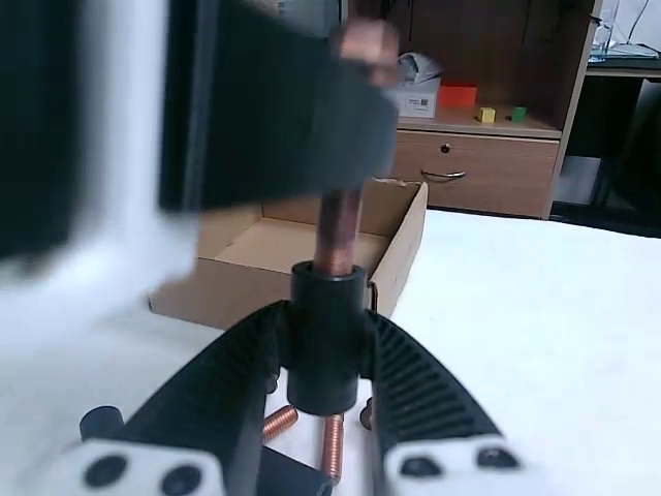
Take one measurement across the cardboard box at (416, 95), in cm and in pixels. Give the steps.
Real span ≈ 8.3 cm
Edge pixels: (416, 84), (416, 116)
Apparent span = 116 - 84 = 32 px
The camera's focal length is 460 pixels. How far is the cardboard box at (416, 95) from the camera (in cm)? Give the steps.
Distance from the camera = focal length × real span / apparent span = 460 × 8.3 / 32 = 119.3 cm
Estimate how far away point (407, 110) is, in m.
1.16
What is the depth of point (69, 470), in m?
0.07
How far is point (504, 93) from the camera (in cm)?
126.8
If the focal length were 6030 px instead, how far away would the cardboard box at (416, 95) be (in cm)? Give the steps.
Distance from the camera = focal length × real span / apparent span = 6030 × 8.3 / 32 = 1564.0 cm
